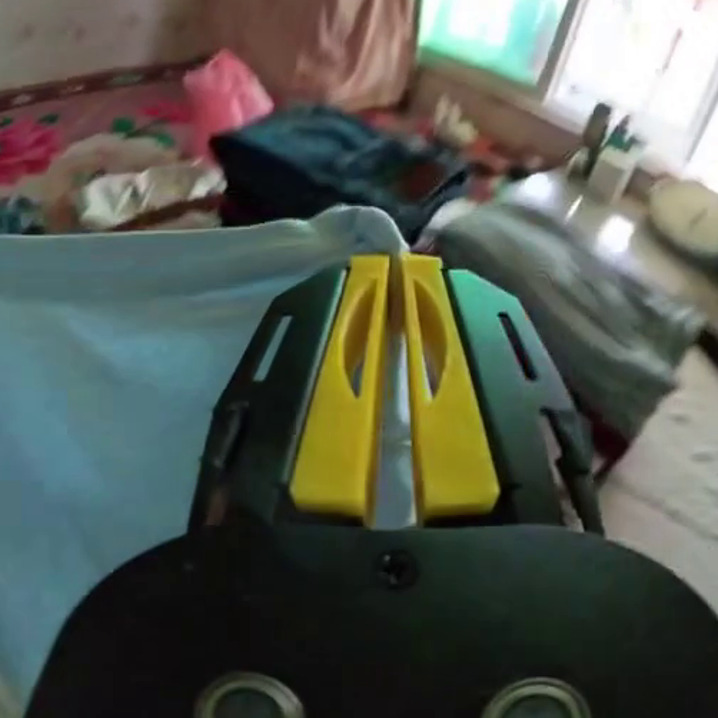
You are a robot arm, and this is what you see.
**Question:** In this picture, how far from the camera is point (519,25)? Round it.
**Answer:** approximately 122cm

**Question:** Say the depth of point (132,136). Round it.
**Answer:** approximately 112cm

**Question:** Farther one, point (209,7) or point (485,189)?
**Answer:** point (209,7)

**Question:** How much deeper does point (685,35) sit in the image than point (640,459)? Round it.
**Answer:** approximately 110cm

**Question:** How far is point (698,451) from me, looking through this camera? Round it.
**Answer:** approximately 52cm

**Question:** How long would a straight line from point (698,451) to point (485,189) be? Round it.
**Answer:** approximately 98cm

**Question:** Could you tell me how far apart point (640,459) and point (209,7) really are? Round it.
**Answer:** approximately 262cm

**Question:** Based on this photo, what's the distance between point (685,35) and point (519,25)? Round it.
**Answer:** approximately 193cm

